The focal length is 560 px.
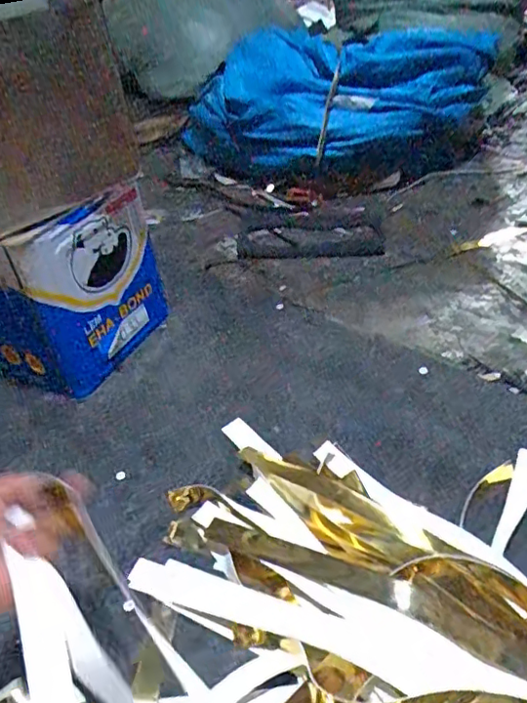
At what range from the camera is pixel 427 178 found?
48.92 inches

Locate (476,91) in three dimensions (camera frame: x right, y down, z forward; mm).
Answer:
(436, -532, 1149)

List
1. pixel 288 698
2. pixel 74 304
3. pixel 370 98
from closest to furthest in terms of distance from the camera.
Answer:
pixel 288 698 < pixel 74 304 < pixel 370 98

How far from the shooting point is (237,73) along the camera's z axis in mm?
1201

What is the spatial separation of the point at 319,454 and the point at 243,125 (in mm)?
907

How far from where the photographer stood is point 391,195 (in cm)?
122.6

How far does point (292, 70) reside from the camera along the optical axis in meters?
1.235

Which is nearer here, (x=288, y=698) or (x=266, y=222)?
(x=288, y=698)

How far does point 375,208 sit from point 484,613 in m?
0.869

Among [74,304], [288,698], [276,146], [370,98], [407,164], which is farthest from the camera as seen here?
[276,146]

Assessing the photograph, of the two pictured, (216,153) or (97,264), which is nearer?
(97,264)

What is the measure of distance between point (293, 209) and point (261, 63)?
0.325 meters

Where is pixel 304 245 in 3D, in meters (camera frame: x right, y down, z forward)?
(0.085, -0.217, 1.149)

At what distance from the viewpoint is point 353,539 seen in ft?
1.897

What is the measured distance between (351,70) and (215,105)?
329 millimetres

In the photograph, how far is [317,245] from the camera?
45.19 inches

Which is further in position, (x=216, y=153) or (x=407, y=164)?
(x=216, y=153)

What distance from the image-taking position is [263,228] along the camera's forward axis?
1135mm

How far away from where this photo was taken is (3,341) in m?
0.830

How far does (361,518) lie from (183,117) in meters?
1.102

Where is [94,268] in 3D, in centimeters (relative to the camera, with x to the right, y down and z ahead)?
(-24.1, -11.9, 79.9)

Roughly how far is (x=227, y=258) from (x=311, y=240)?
0.663 feet

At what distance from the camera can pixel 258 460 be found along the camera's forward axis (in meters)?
0.684
